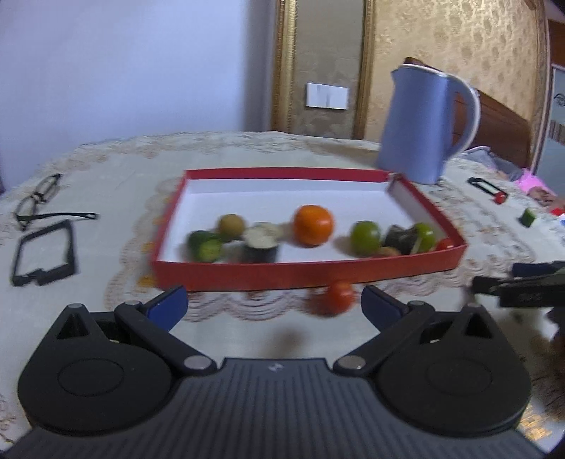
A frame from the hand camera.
[request] For my depth test, please say which of the spot at pixel (84, 348) and the spot at pixel (297, 42) is the farther object. Reply in plain English.
[reply] Of the spot at pixel (84, 348) and the spot at pixel (297, 42), the camera is farther from the spot at pixel (297, 42).
[request] is the spot at pixel (457, 212) more distant from the lens than the spot at pixel (265, 31)
Answer yes or no.
[reply] No
[request] Length of the straight line joining the spot at pixel (310, 111) and the spot at pixel (84, 348) in inches? Reply in plain English.
[reply] Straight-line distance, the spot at pixel (310, 111) to the spot at pixel (84, 348): 38.3 in.
[request] Guess how far the spot at pixel (357, 328) is from the lens. I need it in inches. Reply in plain English.
[reply] In camera coordinates, the spot at pixel (357, 328) has a depth of 7.2 in.
